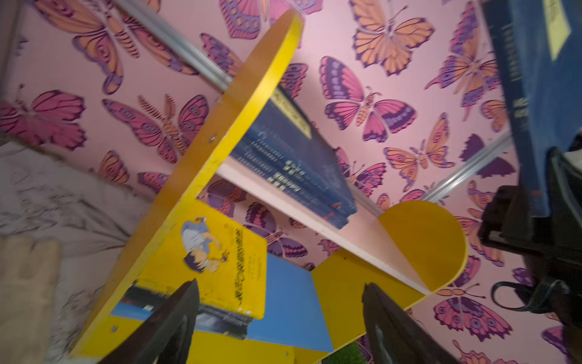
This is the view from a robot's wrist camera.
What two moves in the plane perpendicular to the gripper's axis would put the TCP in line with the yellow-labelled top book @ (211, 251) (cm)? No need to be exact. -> 11 centimeters to the left, 17 centimeters down.
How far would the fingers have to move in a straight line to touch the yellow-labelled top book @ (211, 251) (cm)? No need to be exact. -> Roughly 28 centimeters.
